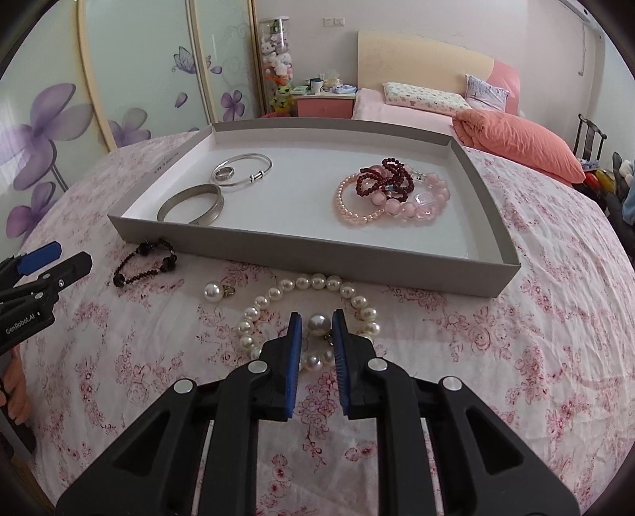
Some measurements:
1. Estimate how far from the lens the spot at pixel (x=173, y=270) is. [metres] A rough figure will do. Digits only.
0.16
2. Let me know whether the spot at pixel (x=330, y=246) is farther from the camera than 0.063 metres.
yes
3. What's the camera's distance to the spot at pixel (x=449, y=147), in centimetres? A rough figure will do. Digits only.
24
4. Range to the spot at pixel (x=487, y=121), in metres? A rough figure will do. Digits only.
0.77
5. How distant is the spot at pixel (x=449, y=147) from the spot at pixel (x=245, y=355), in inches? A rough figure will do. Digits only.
12
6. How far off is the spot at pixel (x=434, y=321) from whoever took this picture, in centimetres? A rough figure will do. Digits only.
13
